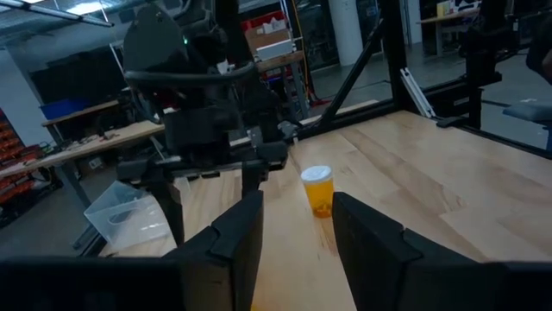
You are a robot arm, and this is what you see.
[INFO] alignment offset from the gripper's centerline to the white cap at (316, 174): right by 1.7 in / down by 4.1 in
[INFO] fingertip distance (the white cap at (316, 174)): 11.7 in
